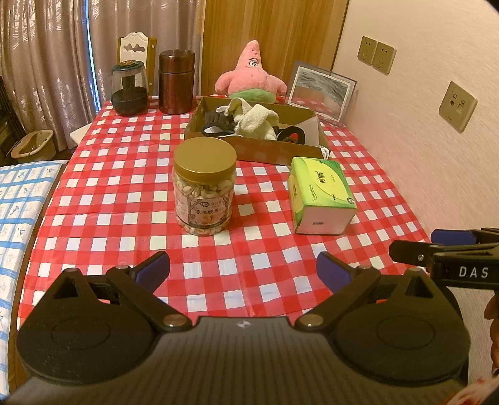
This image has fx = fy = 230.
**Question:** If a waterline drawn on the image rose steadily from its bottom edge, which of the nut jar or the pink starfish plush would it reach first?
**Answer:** the nut jar

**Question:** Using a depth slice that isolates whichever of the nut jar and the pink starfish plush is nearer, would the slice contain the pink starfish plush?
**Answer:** no

